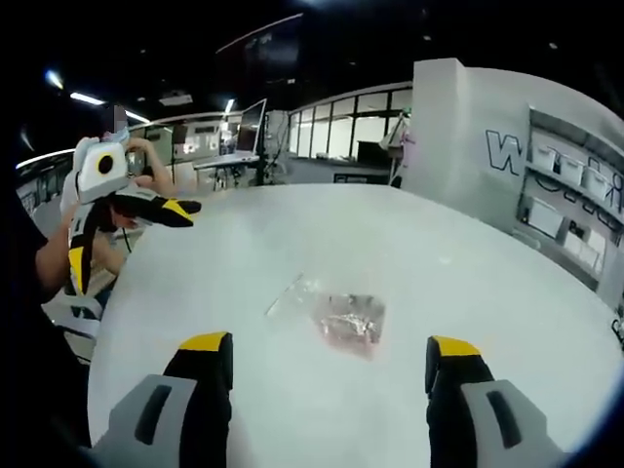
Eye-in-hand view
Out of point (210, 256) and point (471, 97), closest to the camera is point (210, 256).
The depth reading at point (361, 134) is 3.80 metres.
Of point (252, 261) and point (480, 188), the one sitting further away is point (480, 188).
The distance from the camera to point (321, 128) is 4.68 metres.
